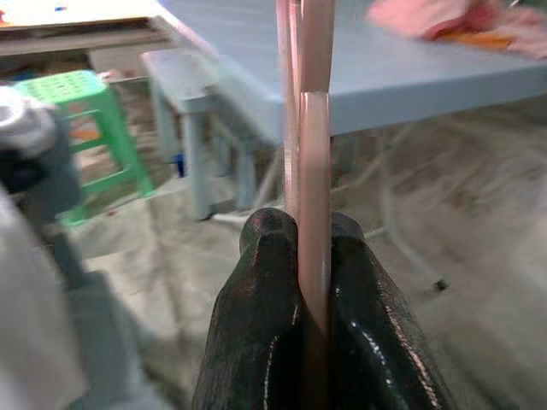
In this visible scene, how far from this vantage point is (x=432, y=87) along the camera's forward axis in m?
0.36

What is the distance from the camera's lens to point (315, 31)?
0.07 m

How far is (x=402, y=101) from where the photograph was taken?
35.5 centimetres

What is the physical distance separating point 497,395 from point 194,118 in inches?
40.96

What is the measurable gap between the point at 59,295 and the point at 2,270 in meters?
0.08

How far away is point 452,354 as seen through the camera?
0.87 meters

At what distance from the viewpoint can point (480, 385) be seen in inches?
32.35

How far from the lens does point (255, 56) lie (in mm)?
386

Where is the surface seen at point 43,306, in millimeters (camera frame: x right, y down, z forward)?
(-232, 100, 343)

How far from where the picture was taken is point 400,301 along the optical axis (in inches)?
2.40

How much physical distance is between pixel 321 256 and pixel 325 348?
0.02 meters

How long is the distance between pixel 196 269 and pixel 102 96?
616mm

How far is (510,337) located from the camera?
0.91 meters

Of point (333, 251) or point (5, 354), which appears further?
point (5, 354)

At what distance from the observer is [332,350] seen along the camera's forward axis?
0.06 m

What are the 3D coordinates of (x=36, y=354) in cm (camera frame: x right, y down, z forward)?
(-23.3, 14.4, 33.4)

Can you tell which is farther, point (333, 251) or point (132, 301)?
point (132, 301)

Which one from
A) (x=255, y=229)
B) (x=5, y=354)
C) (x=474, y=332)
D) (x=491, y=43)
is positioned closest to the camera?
(x=255, y=229)

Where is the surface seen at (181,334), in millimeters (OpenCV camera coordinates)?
(-248, 334, 898)

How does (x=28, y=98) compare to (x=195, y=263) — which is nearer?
(x=28, y=98)

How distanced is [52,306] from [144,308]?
63.5 centimetres

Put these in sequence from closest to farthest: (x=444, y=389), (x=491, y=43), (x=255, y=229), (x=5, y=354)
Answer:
(x=444, y=389) → (x=255, y=229) → (x=5, y=354) → (x=491, y=43)

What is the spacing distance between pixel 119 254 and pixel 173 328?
0.34 metres
